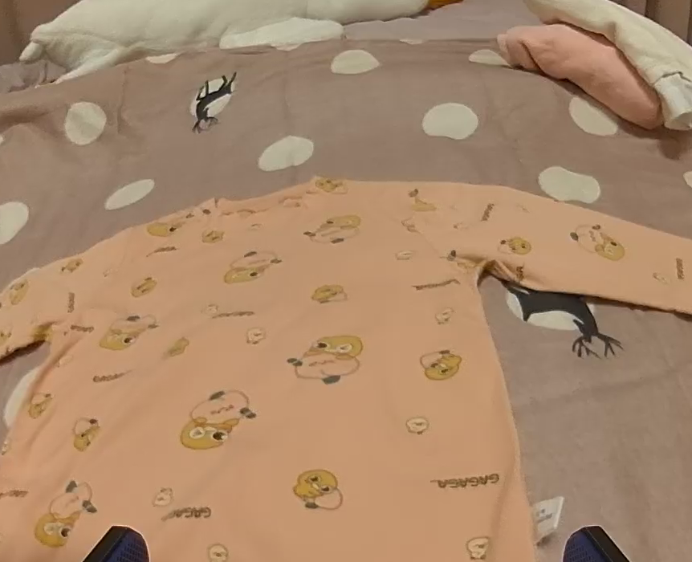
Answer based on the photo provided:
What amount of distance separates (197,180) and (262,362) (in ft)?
1.051

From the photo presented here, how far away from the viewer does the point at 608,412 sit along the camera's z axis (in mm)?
246

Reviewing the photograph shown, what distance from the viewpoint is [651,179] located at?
0.463m

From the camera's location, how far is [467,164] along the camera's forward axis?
1.633ft

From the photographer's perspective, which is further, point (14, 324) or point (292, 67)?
point (292, 67)

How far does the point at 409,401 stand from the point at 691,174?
47.0 cm

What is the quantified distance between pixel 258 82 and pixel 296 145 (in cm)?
14.5

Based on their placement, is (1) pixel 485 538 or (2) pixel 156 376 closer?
(1) pixel 485 538

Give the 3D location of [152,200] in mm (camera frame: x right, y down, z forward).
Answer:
(-219, -100, 534)

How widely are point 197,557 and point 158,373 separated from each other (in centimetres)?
13.9

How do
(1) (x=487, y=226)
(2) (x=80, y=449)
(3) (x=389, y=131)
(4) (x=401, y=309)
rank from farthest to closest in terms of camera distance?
(3) (x=389, y=131)
(1) (x=487, y=226)
(4) (x=401, y=309)
(2) (x=80, y=449)

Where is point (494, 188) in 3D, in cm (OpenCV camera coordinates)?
(13.5, -9.0, 44.2)

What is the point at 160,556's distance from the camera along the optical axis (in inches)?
8.08

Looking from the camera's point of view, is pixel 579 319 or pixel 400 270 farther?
pixel 400 270

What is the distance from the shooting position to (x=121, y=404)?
0.293m

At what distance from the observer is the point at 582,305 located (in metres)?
0.318

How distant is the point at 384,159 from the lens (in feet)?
1.711

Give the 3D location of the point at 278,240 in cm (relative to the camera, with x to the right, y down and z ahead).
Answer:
(-5.8, -3.6, 42.3)

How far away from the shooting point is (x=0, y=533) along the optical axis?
0.720ft

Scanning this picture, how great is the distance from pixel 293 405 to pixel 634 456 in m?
0.196

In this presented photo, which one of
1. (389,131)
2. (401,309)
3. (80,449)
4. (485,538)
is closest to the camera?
(485,538)

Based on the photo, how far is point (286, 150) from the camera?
1.844 feet

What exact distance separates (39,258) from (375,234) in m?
0.378
